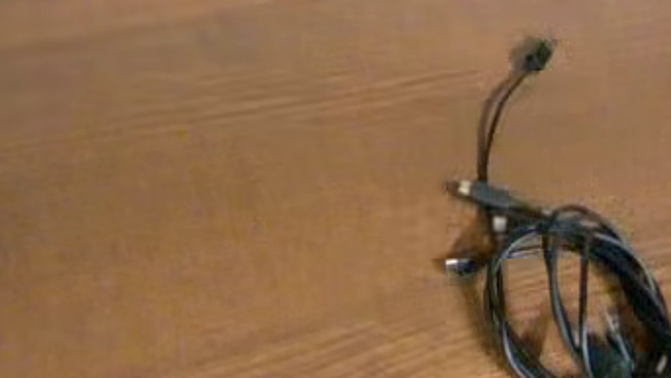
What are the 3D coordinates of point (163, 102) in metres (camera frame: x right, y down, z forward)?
(-0.109, -0.054, 0.404)

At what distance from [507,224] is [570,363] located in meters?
0.085

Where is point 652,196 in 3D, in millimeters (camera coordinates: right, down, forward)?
(195, 5, 394)

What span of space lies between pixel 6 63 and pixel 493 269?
0.331 metres

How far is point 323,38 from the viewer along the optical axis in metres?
0.440

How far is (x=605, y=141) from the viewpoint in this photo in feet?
1.353

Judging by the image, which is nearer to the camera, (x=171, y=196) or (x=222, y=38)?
(x=171, y=196)

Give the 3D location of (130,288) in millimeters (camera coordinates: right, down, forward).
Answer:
(-112, 54, 341)

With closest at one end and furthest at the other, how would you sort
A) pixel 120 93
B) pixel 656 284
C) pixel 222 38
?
pixel 656 284, pixel 120 93, pixel 222 38

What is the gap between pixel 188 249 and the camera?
355 mm

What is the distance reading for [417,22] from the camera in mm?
453

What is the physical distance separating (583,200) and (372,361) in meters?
0.166

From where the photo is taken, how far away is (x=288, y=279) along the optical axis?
350 millimetres

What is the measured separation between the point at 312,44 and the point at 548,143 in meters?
0.168

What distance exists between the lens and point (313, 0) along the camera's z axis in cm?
45.7

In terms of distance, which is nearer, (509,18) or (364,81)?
(364,81)

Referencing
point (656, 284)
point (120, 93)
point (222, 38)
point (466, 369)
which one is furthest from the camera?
point (222, 38)

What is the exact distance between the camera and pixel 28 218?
1.173ft

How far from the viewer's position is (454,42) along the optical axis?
1.464ft

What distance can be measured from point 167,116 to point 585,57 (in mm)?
285

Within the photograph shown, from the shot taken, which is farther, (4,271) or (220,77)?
(220,77)

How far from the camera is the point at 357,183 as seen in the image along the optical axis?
38.4 centimetres

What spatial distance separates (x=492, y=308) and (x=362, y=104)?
0.153 m
